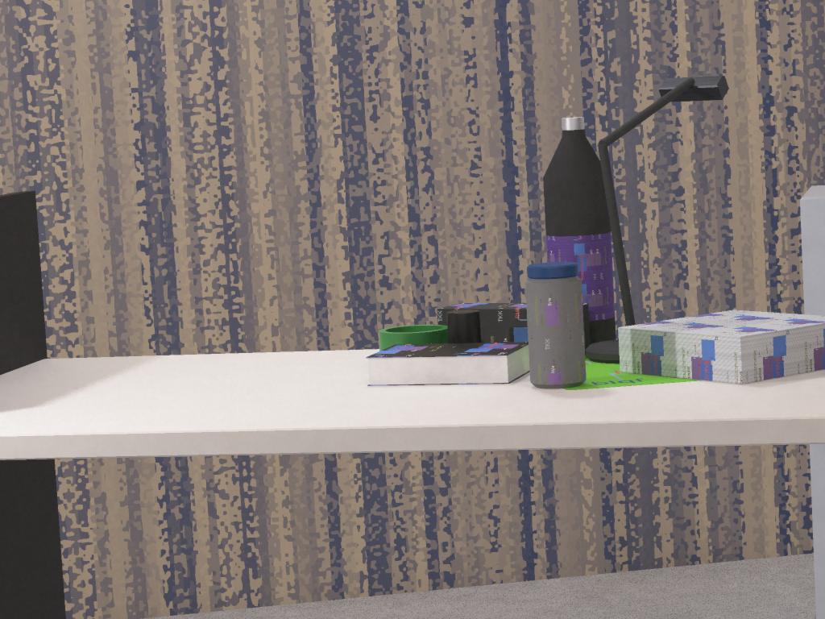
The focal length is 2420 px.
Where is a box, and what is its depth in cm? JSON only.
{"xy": [725, 346], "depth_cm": 286.6}
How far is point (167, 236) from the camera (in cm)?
537.3
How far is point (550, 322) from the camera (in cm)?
288.8
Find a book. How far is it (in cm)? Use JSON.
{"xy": [449, 363], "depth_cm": 299.3}
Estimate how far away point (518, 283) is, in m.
5.535
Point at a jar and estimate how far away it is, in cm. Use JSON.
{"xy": [555, 325], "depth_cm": 288.8}
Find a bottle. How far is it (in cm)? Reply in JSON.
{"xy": [581, 224], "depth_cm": 323.1}
